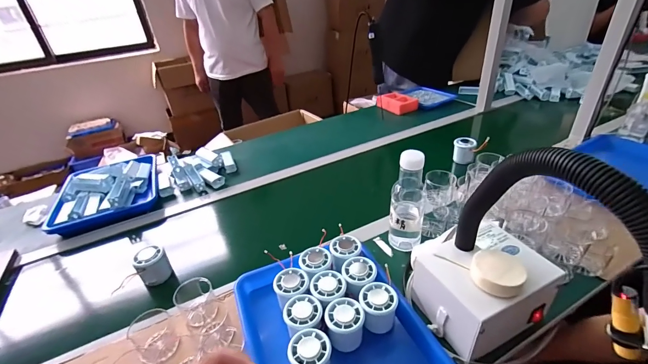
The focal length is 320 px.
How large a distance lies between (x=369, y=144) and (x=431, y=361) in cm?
68.3

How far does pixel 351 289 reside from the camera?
50.2cm

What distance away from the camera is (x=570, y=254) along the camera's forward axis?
20.92 inches

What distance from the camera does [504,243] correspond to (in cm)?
48.7

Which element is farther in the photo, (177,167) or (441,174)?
(177,167)

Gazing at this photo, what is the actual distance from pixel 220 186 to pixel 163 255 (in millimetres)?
324

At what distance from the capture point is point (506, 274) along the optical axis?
40.6 centimetres

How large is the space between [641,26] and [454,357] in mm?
2287

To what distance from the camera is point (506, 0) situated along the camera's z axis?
977 millimetres

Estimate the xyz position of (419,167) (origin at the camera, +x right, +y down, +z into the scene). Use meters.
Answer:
(0.165, -0.025, 0.543)

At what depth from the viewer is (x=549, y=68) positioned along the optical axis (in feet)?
4.107

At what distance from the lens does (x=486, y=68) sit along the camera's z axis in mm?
1100

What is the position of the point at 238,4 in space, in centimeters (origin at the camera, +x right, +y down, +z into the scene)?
(-45.1, -93.9, 167.1)

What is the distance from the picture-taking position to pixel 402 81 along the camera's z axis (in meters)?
1.457

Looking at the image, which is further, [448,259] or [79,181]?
[79,181]

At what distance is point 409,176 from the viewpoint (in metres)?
0.558

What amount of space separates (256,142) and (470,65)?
3.285 ft

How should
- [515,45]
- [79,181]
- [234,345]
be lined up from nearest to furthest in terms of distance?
[234,345], [79,181], [515,45]

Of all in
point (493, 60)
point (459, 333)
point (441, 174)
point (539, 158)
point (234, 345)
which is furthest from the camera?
point (493, 60)

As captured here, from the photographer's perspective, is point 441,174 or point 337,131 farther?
point 337,131

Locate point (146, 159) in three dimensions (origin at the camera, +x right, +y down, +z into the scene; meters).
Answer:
(-0.557, -0.071, 0.988)

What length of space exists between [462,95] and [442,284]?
1.135m

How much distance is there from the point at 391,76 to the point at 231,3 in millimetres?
934
